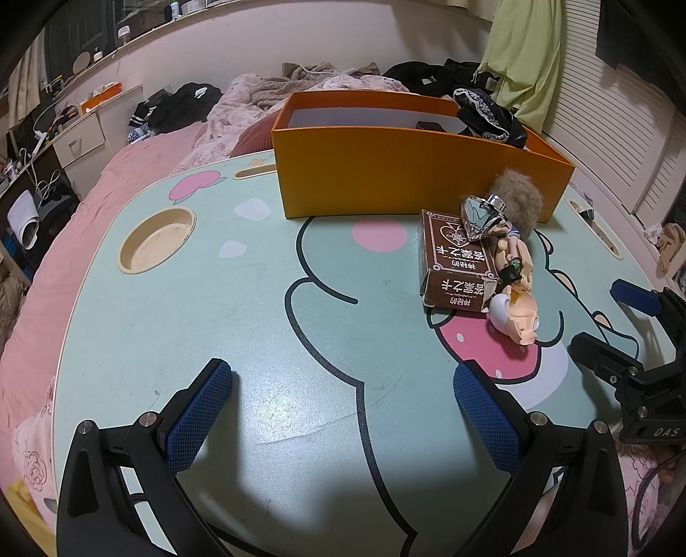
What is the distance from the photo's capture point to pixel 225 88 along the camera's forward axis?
90.3 cm

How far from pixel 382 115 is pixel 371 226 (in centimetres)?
14.2

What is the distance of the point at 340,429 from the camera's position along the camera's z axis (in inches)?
3.87

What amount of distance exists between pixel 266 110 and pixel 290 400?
991 mm

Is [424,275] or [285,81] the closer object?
[424,275]

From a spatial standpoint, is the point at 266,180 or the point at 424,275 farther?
the point at 266,180

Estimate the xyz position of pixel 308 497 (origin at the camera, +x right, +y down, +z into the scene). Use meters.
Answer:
(-0.013, 0.083, 0.080)

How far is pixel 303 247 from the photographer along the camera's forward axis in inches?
6.43

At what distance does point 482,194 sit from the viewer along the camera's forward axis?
167 mm

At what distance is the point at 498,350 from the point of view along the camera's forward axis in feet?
0.388

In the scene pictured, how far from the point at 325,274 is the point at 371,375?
63mm

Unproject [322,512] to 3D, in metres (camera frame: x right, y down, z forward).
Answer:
(-0.007, 0.088, 0.075)

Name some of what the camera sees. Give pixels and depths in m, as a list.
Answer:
- brown card box [454,261]: 0.127 m
- green cartoon table [257,300]: 0.139 m
- brown fur ball [517,199]: 0.130 m
- orange box [407,171]: 0.152 m

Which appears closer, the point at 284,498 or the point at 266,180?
the point at 284,498

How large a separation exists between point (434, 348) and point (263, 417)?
86 millimetres

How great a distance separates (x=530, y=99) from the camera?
595 mm

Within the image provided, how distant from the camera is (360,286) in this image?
144mm

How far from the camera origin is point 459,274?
0.398 feet
